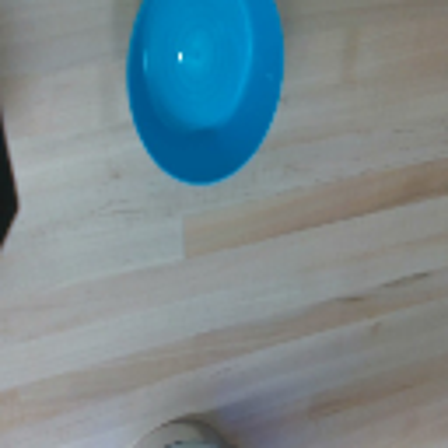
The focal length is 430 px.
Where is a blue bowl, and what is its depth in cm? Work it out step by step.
Location: (204, 85)
Edges: (127, 92), (278, 92)
Span in the image = 278 - 127 = 151 px
Real span ≈ 11.0 cm
Depth = focal length · real span / span in the image = 430 · 11.0 / 151 = 31.3 cm
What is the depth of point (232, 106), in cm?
34.2
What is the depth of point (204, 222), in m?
0.372
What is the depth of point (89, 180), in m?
0.334
